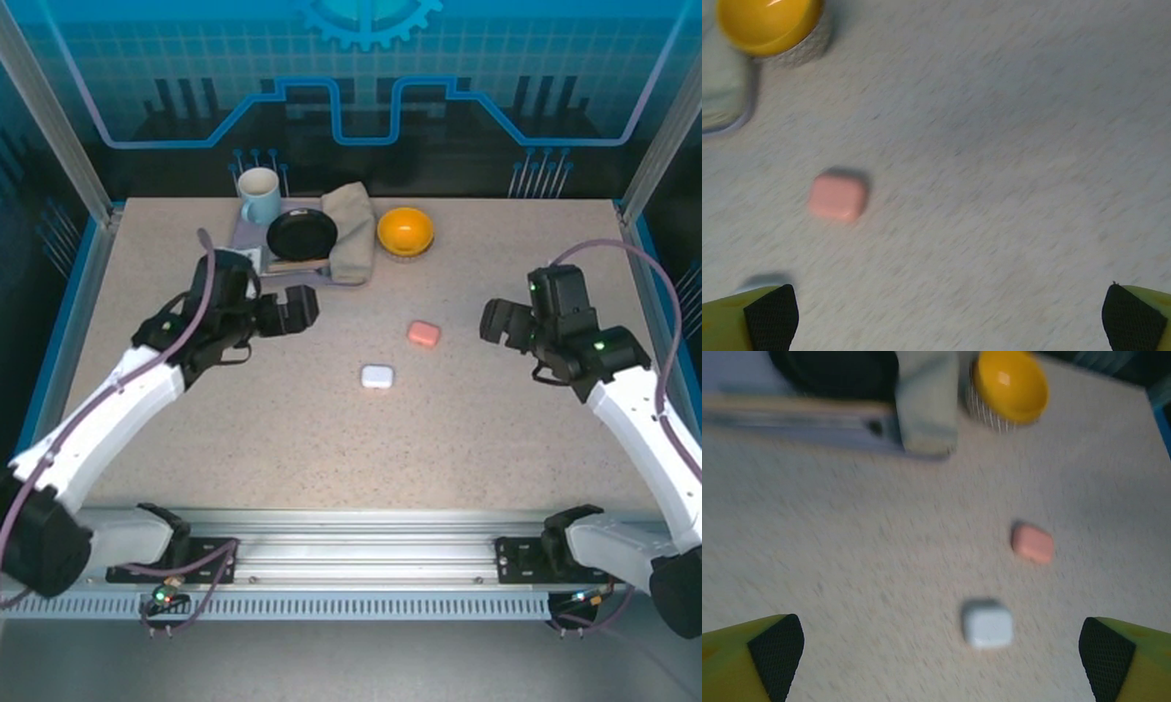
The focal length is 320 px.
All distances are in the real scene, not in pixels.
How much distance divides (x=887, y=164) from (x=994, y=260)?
0.14 metres

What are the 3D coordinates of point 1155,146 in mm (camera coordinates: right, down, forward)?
(200, -27, 286)

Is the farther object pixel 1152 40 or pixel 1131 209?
pixel 1152 40

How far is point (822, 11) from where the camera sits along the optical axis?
33.7 cm

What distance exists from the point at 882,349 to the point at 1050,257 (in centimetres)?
17.2

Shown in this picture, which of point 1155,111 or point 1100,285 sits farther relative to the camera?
point 1155,111

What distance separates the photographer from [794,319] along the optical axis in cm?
9.3

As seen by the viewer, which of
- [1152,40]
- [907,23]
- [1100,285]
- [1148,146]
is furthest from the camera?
[907,23]

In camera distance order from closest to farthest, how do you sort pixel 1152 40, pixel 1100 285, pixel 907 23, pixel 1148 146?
pixel 1100 285 < pixel 1148 146 < pixel 1152 40 < pixel 907 23

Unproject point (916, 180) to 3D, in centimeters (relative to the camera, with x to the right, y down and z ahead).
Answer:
(-2.0, 0.5, 32.4)

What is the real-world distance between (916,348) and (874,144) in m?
0.20

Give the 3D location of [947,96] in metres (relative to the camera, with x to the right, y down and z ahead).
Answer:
(0.012, -0.084, 0.344)

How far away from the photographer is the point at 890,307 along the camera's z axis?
0.29 meters

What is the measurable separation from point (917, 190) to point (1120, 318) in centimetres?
24.9

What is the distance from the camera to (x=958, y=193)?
1.020 feet

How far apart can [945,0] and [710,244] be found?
1.267ft

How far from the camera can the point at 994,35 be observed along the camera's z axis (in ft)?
1.16

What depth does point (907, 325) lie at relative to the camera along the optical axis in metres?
0.28

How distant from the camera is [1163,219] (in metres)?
0.27

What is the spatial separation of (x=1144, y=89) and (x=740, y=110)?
1.412 ft

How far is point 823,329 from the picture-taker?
0.30 m

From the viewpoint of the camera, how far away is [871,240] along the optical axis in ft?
1.03

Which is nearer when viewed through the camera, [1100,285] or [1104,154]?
[1100,285]
